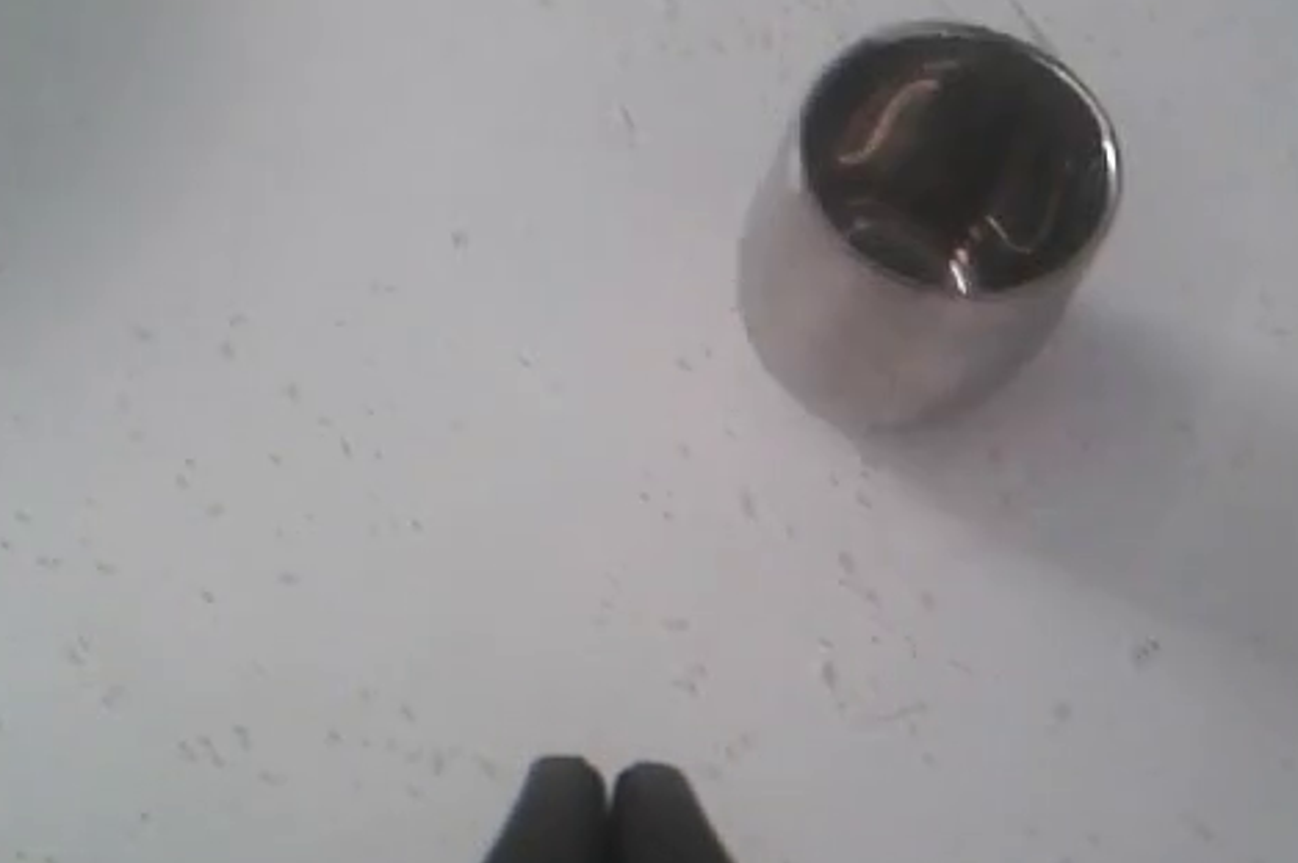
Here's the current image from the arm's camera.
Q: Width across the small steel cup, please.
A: About 6.7 centimeters.
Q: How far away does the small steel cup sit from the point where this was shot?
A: About 33.0 centimeters.
